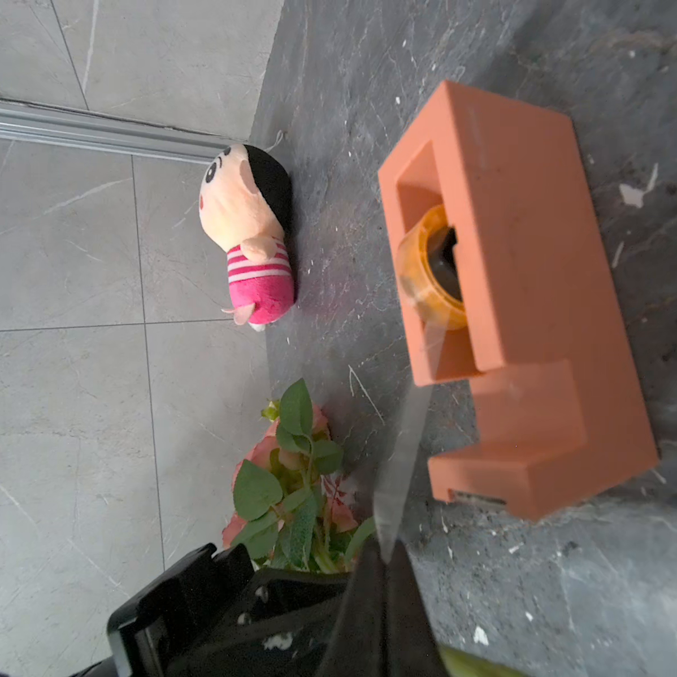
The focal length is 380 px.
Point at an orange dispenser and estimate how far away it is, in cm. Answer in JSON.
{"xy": [531, 293], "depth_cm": 10.4}
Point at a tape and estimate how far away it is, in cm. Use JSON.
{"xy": [431, 282], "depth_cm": 11.0}
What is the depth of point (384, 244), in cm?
25.7
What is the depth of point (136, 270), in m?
0.608
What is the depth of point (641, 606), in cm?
12.5
